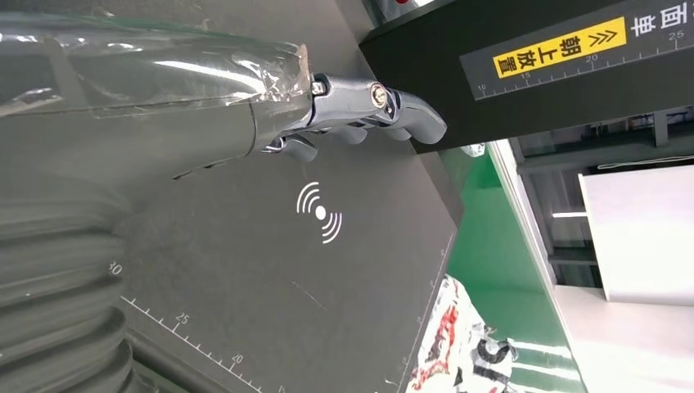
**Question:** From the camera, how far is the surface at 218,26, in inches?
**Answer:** 9.0 inches

